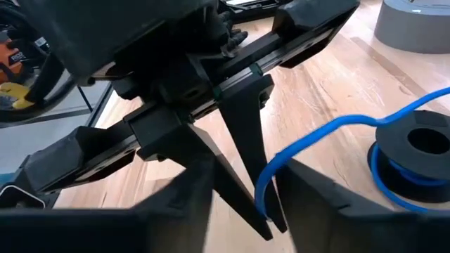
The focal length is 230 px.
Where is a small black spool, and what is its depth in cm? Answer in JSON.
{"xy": [413, 140], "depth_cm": 18.3}
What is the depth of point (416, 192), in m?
0.175
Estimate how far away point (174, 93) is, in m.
0.106
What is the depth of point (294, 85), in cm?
31.1
